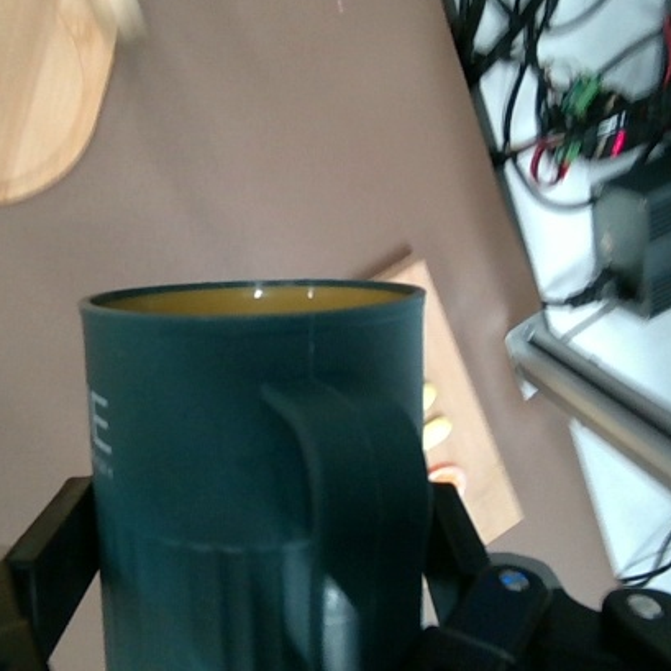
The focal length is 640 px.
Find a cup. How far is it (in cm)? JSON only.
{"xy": [256, 407], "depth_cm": 9.9}
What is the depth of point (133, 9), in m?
0.355
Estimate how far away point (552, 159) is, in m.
0.506
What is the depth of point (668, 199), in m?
0.495
